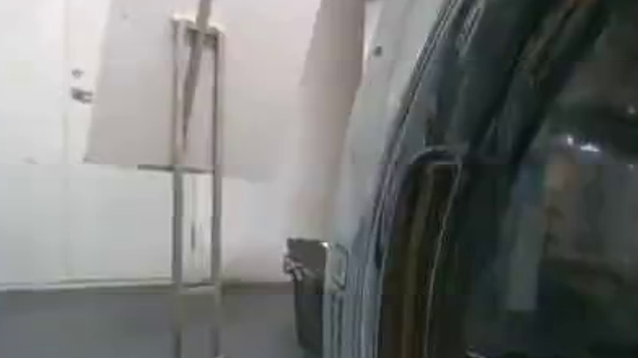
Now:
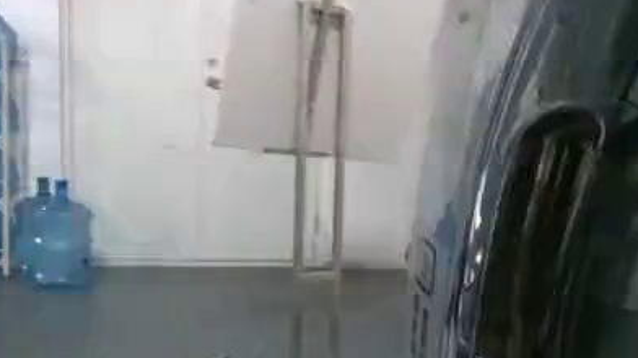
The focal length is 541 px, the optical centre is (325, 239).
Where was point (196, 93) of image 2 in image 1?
[59, 104]
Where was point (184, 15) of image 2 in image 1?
[45, 22]
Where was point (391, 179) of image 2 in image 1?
[267, 194]
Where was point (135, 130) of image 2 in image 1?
out of view
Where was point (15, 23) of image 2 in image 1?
out of view
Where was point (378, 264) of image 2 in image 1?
[257, 278]
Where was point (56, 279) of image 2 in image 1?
out of view
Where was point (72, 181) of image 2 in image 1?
out of view
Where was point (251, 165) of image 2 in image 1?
[122, 180]
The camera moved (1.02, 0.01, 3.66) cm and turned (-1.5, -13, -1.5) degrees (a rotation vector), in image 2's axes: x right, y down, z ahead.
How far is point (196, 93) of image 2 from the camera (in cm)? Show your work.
Match in image 1: (59, 104)
Lens distortion: small
With the camera's turn undone = (59, 104) rotated by (1.5, 13, 1.5) degrees = (200, 95)
Shift in x = 200 - 196 = 4 px, too small to triangulate
Depth by eye: about 309.3 cm
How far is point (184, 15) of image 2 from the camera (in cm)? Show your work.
Match in image 1: (45, 22)
Lens distortion: small
With the camera's turn undone = (45, 22) rotated by (1.5, 13, 1.5) degrees = (190, 19)
Shift in x = 190 - 184 = 6 px, too small to triangulate
Depth by eye: about 303.2 cm
